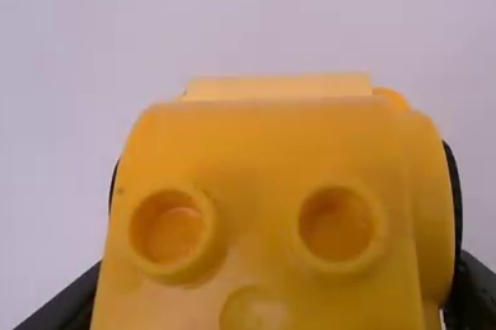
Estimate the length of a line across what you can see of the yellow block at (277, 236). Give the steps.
Physical span ≈ 4.8 cm
Opposite edges: (108, 236), (453, 236)
Apparent span = 453 - 108 = 345 px
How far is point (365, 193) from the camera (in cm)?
6.1
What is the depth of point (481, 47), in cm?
24.4
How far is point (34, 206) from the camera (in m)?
0.21
